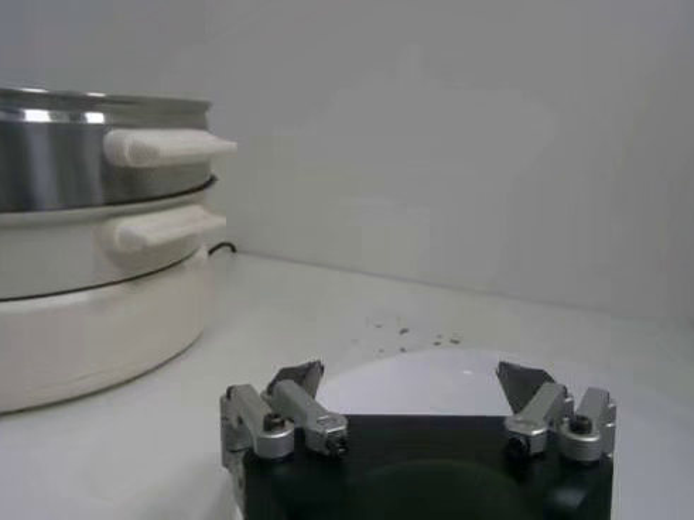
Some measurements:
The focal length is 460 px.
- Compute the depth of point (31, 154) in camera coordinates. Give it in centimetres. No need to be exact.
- Roughly 30 cm.
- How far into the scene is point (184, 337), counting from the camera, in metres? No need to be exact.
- Roughly 0.42 m.
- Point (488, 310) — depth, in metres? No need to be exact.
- Roughly 0.55 m.
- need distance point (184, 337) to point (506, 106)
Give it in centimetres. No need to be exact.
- Roughly 43 cm.
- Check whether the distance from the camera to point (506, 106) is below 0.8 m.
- Yes.
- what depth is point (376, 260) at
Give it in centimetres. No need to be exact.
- Roughly 66 cm.
